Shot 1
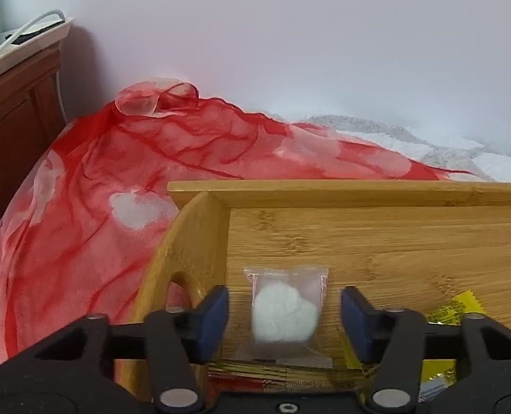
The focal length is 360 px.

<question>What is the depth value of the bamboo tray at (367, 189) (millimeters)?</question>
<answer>Approximately 243 millimeters</answer>
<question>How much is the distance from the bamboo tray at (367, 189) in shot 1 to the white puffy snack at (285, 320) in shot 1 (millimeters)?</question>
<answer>Approximately 122 millimeters</answer>
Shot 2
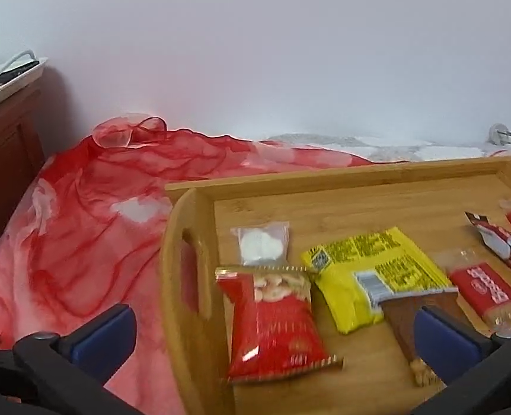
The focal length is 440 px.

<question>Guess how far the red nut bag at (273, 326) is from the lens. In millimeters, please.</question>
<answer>Approximately 225 millimeters</answer>
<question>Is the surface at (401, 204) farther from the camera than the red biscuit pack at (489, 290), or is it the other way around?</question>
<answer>The surface at (401, 204)</answer>
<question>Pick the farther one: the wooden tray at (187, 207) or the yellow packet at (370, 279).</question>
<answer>The wooden tray</answer>
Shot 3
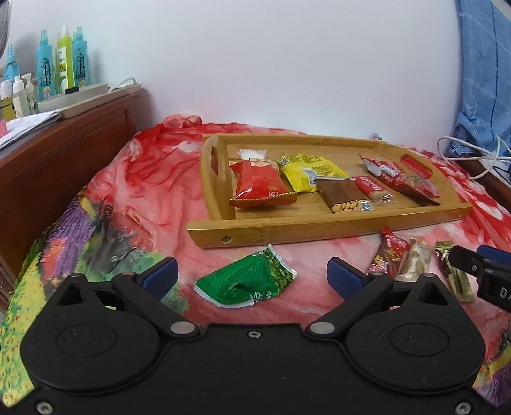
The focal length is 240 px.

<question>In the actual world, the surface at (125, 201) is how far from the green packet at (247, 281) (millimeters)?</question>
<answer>Approximately 193 millimeters</answer>
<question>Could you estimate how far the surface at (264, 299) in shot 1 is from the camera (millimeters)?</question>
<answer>Approximately 171 millimeters</answer>
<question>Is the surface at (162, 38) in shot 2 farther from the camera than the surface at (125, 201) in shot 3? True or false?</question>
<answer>True</answer>
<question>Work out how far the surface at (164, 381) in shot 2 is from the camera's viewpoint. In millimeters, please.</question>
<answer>Approximately 240 millimeters</answer>
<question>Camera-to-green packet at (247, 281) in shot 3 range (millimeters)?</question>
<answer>Approximately 155 millimeters</answer>
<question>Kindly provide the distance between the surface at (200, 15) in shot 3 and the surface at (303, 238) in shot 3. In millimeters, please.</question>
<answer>Approximately 579 millimeters</answer>
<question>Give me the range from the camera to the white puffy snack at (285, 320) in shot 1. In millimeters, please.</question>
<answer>Approximately 162 millimeters</answer>
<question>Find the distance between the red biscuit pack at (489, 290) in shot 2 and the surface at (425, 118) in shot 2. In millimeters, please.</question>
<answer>Approximately 378 millimeters</answer>
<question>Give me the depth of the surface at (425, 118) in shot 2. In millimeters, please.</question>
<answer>Approximately 587 millimeters</answer>
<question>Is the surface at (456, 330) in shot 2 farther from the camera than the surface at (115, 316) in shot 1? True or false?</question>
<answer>False</answer>
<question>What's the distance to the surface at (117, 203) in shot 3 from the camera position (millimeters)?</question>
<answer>Approximately 257 millimeters</answer>
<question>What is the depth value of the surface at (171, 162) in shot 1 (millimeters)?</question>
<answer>Approximately 315 millimeters</answer>
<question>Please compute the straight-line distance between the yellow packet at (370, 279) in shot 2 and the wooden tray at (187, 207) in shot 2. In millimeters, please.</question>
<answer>Approximately 154 millimeters</answer>
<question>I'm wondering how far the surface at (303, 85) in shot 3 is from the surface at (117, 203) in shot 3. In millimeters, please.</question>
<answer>Approximately 510 millimeters</answer>
